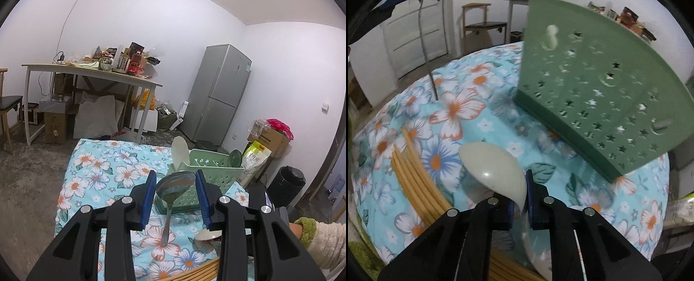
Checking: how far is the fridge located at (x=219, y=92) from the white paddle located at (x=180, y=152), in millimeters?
Roughly 1945mm

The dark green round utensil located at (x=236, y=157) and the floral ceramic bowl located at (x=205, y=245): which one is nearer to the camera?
The floral ceramic bowl

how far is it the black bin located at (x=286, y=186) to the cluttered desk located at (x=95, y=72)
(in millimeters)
Roughly 1949mm

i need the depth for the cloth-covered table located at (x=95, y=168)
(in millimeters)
Roughly 337mm

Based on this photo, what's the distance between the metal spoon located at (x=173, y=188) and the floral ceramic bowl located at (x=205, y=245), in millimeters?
Roughly 226mm

